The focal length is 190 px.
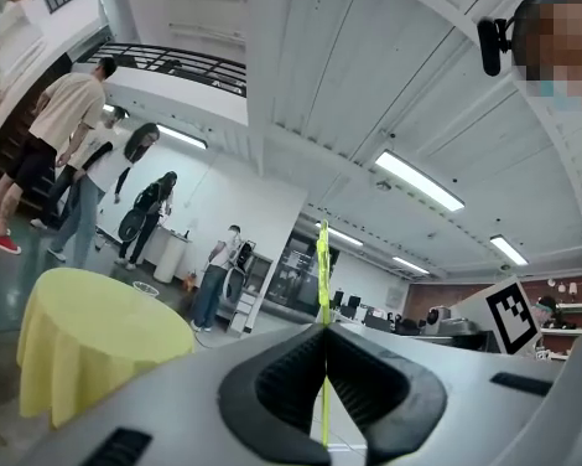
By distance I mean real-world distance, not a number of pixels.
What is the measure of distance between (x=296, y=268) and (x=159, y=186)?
3806 mm

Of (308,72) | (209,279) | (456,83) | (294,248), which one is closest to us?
(456,83)

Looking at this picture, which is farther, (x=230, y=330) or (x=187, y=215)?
(x=187, y=215)

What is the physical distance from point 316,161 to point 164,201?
7.351 ft

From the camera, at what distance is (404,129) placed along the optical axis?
153.6 centimetres

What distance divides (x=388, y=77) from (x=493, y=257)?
391.2cm

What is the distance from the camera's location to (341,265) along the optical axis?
15.433 ft

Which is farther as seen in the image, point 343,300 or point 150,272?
point 343,300

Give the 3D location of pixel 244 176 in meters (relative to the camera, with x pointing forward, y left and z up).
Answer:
(3.415, 0.875, 1.039)

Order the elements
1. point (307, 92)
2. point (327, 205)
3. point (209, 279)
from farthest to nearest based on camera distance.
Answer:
1. point (327, 205)
2. point (209, 279)
3. point (307, 92)

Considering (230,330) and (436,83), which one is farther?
(230,330)

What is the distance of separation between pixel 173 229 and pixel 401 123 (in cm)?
361.6

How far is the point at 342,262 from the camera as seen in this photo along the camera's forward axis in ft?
15.51

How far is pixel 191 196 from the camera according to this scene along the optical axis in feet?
10.56

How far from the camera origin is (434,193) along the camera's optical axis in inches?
62.89

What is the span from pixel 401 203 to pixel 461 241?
1.40 meters

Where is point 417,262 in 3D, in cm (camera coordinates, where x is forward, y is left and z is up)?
(412.3, -324.6, -77.1)

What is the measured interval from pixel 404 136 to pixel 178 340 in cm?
234.1

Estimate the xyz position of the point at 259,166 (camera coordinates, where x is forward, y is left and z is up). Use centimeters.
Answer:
(307.7, 54.7, 110.9)

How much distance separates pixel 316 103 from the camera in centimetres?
175.8

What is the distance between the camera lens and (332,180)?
2.95 metres

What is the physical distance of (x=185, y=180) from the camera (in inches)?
128.65

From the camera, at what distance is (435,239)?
10.149 ft
